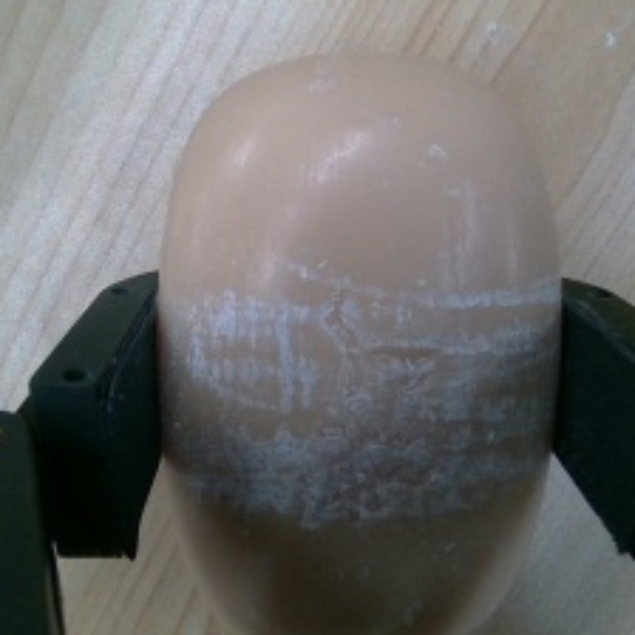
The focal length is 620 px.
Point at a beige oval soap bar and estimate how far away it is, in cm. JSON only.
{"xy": [361, 279], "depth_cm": 6.6}
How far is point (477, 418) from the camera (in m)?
0.070
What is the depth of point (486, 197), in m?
0.069
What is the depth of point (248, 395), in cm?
6.8
